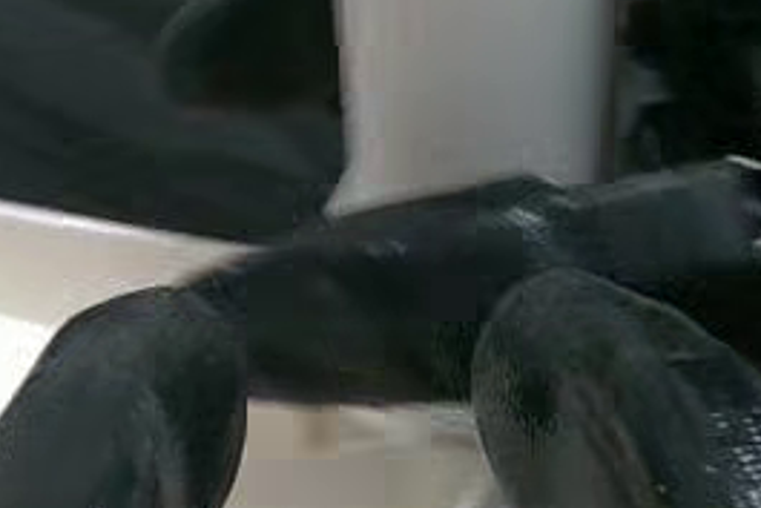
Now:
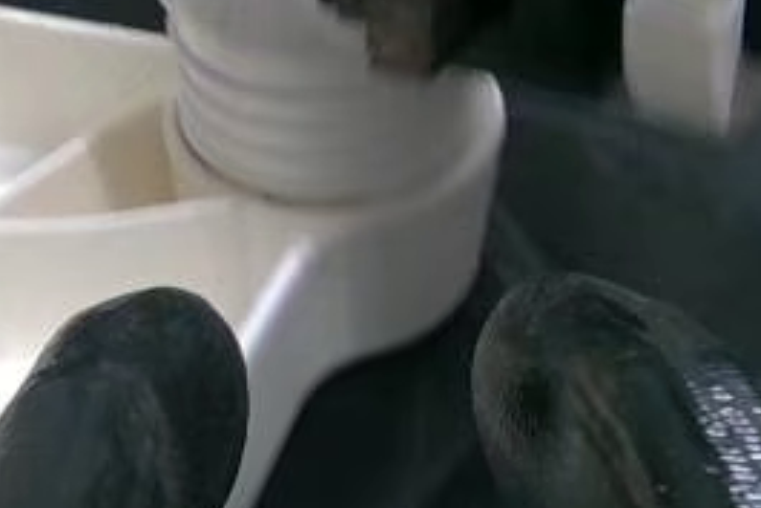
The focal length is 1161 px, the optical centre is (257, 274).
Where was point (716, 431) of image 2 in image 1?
on the gripper
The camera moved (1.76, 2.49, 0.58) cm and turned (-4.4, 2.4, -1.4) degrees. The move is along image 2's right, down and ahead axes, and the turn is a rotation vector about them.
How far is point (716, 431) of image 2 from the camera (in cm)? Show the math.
In image 1: it moves with the camera, so can't triangulate
Depth ≈ 6.7 cm
